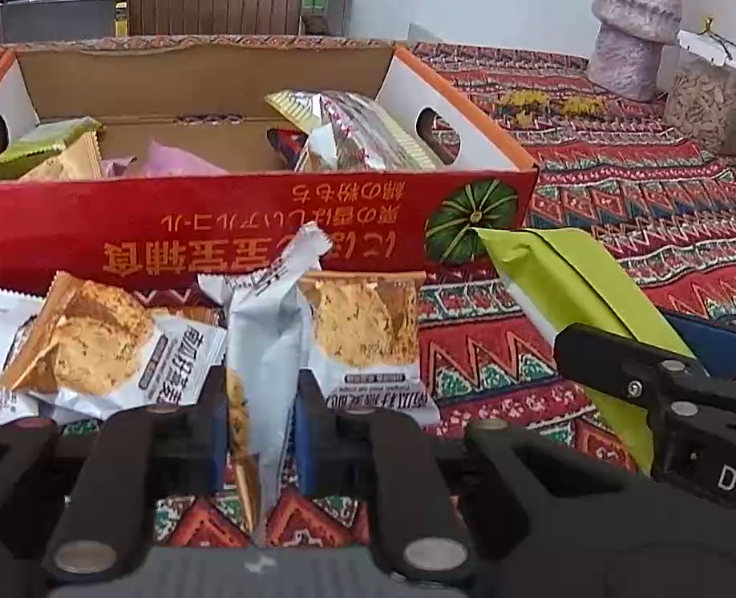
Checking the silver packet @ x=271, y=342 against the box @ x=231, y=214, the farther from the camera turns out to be the box.
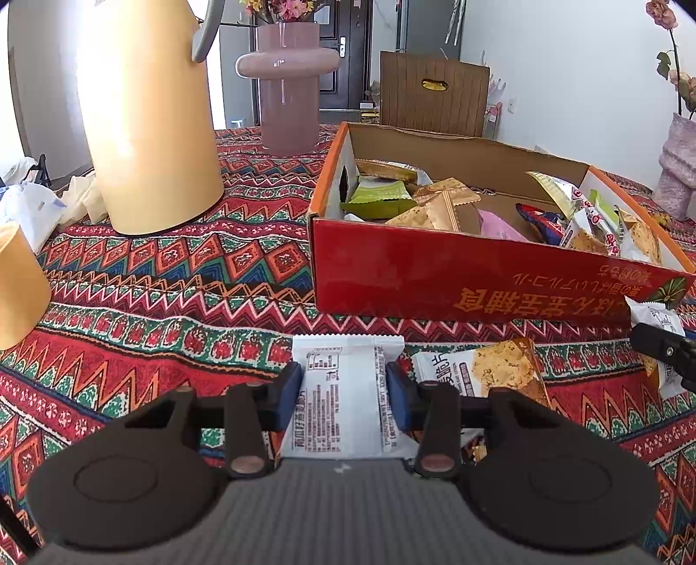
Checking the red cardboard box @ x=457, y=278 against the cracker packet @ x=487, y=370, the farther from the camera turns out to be the red cardboard box.
